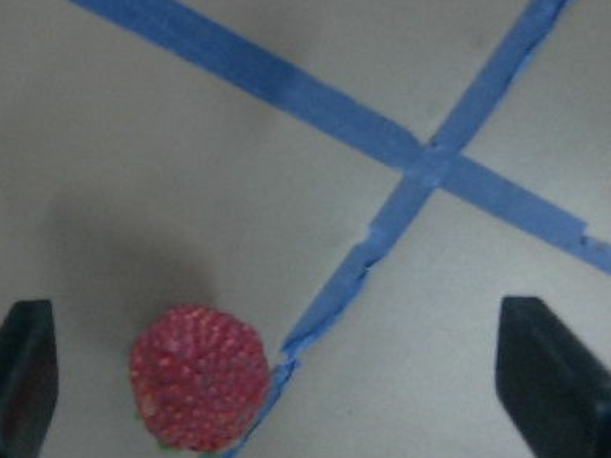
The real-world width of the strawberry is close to 30 mm.
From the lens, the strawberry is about 151 mm away.
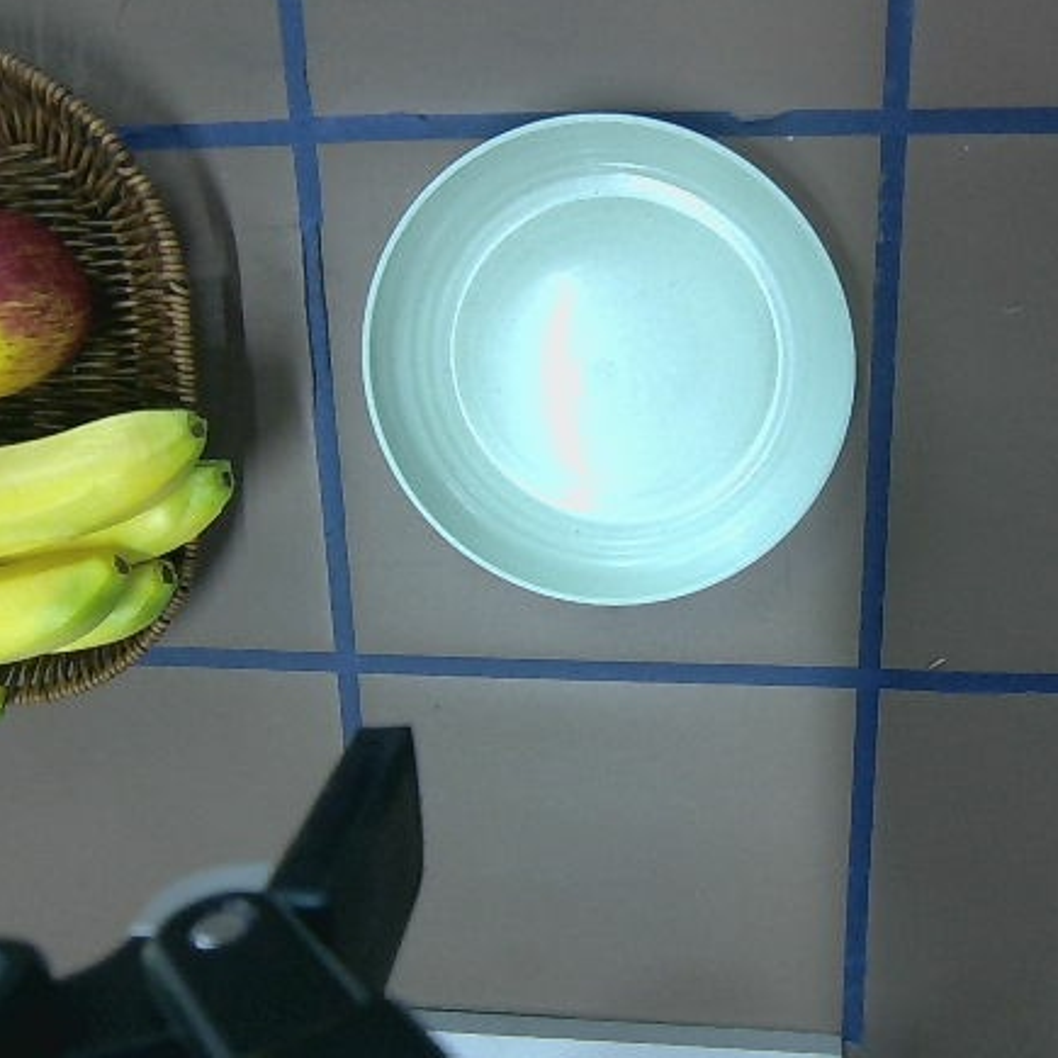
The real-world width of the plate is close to 198 mm.
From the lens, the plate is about 472 mm away.
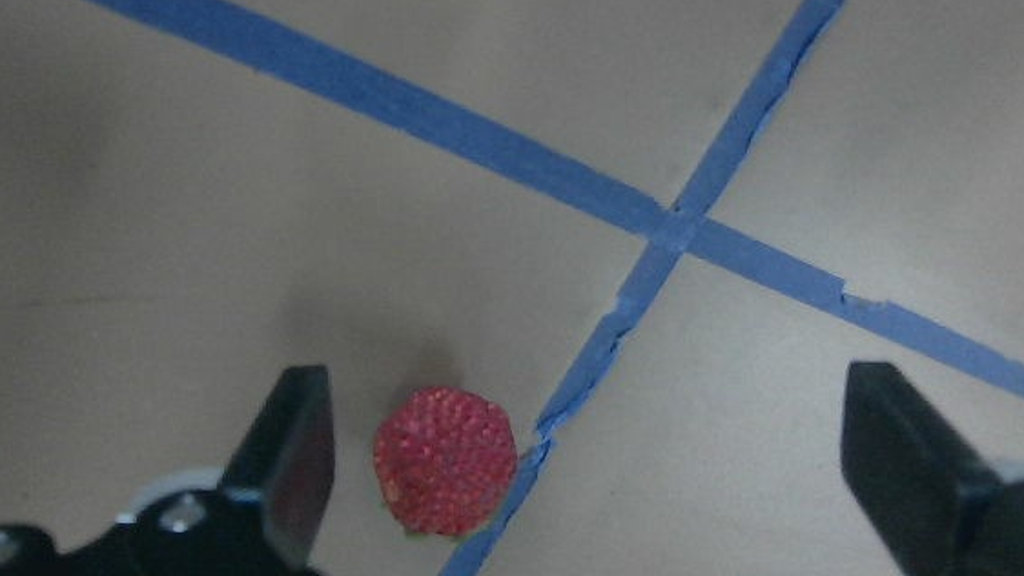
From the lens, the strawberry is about 173 mm away.
